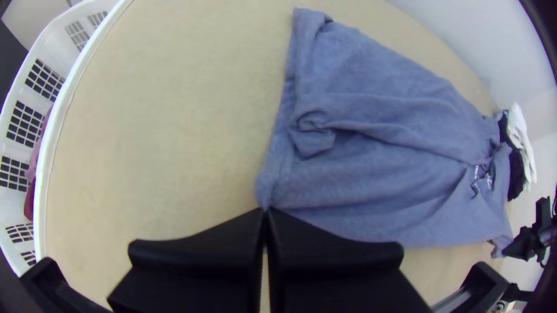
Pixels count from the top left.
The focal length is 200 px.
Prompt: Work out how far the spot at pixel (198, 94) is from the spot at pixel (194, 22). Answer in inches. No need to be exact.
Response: 4 inches or so.

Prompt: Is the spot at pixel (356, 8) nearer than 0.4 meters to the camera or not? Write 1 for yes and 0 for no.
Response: 1

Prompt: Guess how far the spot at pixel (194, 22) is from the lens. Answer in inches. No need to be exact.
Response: Maybe 7 inches.

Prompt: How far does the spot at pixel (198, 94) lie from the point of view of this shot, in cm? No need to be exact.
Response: I'd say 17 centimeters.

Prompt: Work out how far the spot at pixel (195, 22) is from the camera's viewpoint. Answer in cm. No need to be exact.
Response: 19 centimeters.

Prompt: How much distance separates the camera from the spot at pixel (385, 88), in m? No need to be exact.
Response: Depth: 0.17 meters.

